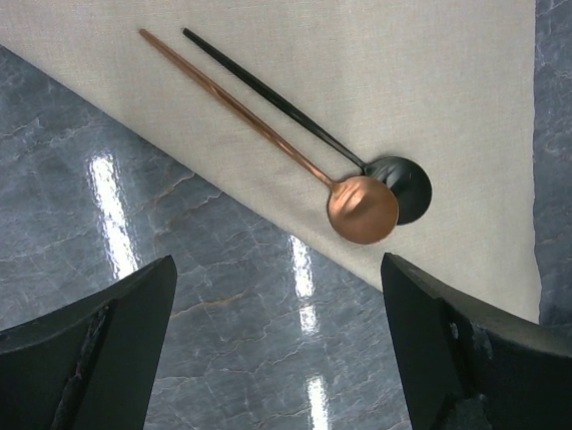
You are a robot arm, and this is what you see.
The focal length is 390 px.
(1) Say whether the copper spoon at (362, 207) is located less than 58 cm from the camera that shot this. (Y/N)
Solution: Y
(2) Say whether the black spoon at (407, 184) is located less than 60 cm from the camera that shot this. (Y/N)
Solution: Y
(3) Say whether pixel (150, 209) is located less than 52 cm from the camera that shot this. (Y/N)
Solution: Y
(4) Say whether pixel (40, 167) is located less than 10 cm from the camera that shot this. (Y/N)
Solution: N
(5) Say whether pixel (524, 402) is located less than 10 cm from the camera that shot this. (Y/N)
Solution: Y
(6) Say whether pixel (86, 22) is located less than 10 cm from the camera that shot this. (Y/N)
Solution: N
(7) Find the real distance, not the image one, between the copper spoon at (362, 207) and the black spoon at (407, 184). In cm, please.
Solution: 3.8 cm
